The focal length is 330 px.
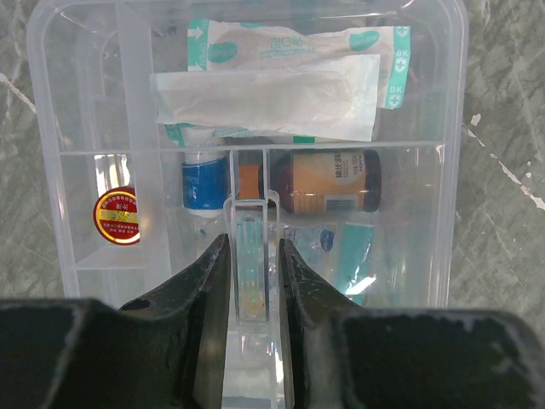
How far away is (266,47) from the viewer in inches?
4.99

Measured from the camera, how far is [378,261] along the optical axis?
0.901 feet

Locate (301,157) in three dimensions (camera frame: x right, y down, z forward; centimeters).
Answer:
(2.0, -3.3, 22.3)

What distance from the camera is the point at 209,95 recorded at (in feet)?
0.418

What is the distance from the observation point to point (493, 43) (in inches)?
9.34

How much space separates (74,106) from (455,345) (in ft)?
1.004

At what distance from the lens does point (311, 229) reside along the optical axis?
23.2 centimetres

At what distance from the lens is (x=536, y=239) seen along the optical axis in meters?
0.262

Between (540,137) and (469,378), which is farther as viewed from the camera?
(540,137)

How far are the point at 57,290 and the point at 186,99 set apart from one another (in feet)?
0.894

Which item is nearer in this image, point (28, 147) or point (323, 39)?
point (323, 39)

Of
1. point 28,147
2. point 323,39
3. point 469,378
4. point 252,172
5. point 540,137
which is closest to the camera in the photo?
point 469,378

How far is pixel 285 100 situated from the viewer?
0.410 feet

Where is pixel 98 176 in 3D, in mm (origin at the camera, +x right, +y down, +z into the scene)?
(-145, -25, 277)

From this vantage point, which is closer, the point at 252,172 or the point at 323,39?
the point at 323,39

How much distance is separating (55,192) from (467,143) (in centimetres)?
33.5

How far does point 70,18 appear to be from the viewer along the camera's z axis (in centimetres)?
24.9

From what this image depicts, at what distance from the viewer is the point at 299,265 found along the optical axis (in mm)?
114

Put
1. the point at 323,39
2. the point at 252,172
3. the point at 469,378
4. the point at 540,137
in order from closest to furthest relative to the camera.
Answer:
1. the point at 469,378
2. the point at 323,39
3. the point at 252,172
4. the point at 540,137

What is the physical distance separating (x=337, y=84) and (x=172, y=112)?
64 mm

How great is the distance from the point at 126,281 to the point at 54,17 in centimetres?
21.6

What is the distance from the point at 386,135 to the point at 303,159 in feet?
0.259

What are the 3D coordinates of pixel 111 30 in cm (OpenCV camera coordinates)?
(-12.0, -13.3, 24.9)
